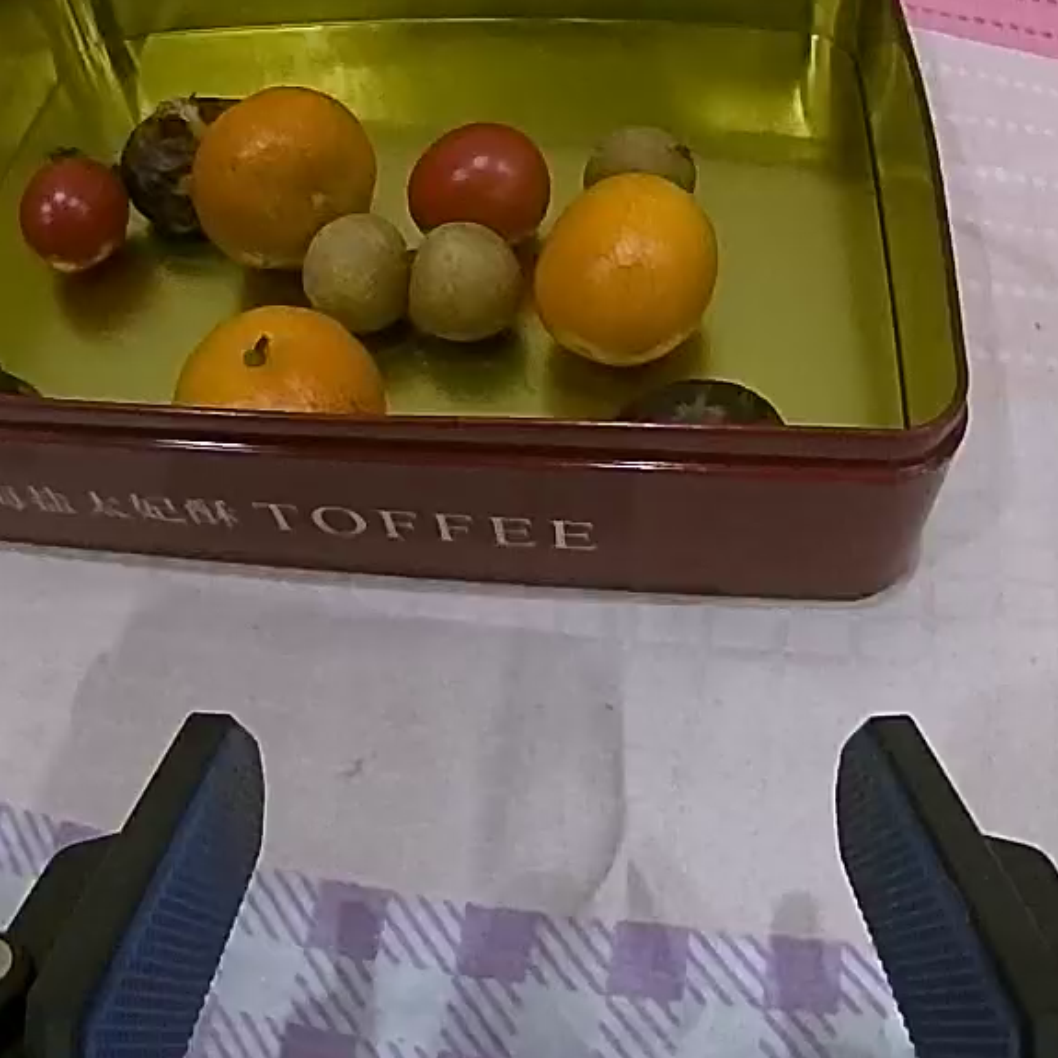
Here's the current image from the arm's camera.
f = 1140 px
Query: The spot occupied by the small oval orange fruit at pixel x=630, y=262 is where the cherry tomato at pixel x=486, y=177 needs to end up; what move in the camera's left/right, up/down and forward/back directions gets it there?
Result: 0.029 m right, 0.022 m down and 0.021 m back
Query: Given a maximum jaw aperture of 0.024 m, is the small oval orange fruit at pixel x=630, y=262 narrow enough to be grasped between the jaws?
Result: No
